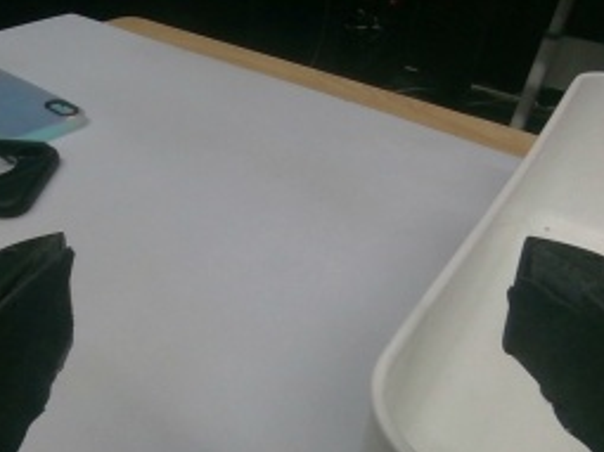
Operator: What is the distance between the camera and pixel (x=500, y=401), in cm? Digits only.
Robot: 23.2
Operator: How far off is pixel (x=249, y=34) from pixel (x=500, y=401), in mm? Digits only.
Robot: 1541
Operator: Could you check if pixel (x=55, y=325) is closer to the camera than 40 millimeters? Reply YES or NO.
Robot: NO.
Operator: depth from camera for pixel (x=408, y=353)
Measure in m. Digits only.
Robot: 0.142
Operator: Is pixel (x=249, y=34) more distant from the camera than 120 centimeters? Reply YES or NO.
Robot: YES.
